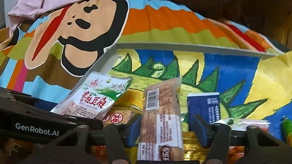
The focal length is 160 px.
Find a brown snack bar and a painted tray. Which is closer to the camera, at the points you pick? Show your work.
Brown snack bar: at (160, 119), depth ≈ 11.8 cm
Painted tray: at (209, 50), depth ≈ 26.1 cm
Compare the depths: 11.8 < 26.1
Closer to the camera: brown snack bar
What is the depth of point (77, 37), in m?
0.318
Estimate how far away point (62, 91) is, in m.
0.242
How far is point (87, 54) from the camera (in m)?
0.300
